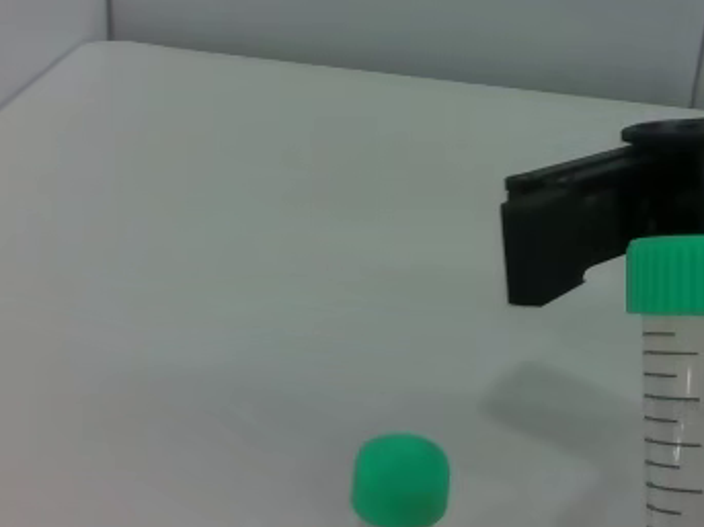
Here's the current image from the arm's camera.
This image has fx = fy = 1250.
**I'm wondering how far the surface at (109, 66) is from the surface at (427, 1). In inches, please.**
approx 8.0 inches

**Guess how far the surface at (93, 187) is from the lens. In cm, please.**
It's roughly 63.2 centimetres from the lens.

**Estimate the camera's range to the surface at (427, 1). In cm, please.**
Approximately 78.9 centimetres.

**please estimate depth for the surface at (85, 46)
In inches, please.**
About 31.5 inches.

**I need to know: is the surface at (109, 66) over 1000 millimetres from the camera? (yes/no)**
no

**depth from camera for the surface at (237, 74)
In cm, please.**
It's 78.0 centimetres away.

